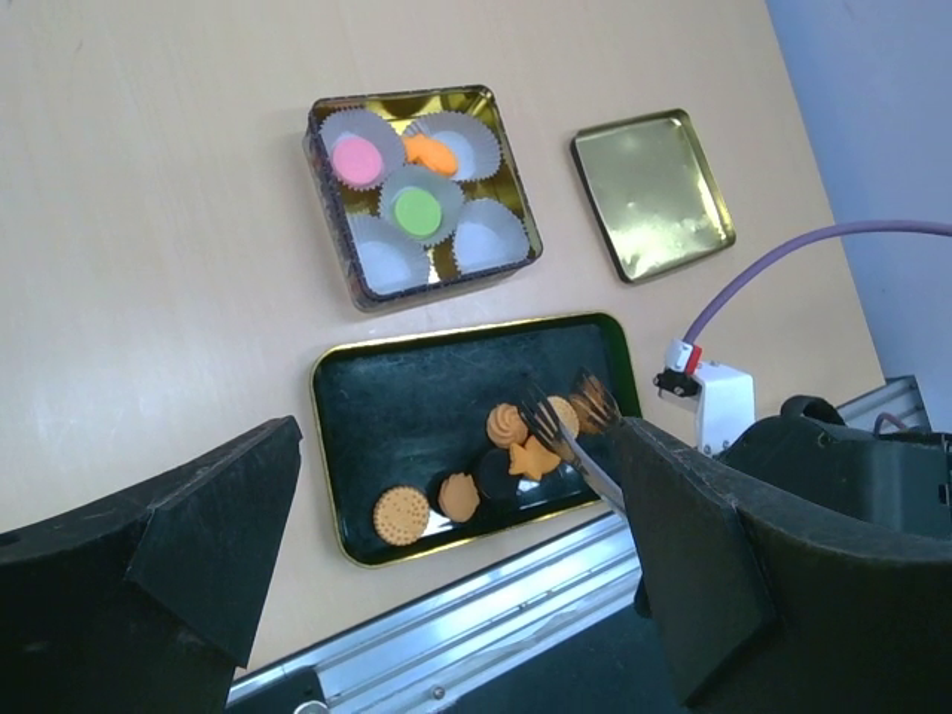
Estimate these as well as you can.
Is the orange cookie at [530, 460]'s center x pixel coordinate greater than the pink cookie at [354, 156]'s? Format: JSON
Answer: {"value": "yes"}
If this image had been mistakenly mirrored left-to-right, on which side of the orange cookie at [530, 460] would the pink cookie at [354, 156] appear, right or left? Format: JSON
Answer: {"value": "right"}
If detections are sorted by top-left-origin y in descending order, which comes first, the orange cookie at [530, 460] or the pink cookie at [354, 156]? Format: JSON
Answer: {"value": "the orange cookie"}
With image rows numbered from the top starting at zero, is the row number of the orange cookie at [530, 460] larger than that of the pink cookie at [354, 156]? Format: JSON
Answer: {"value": "yes"}
